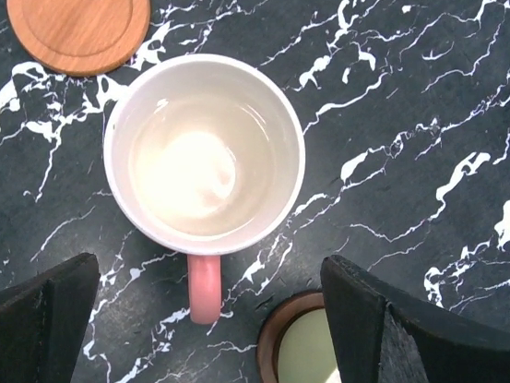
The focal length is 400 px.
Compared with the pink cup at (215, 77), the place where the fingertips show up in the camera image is lower.
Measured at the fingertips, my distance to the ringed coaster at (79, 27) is 20 centimetres.
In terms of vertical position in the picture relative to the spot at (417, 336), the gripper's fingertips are further up.
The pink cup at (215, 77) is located 8 centimetres from the end effector's fingertips.
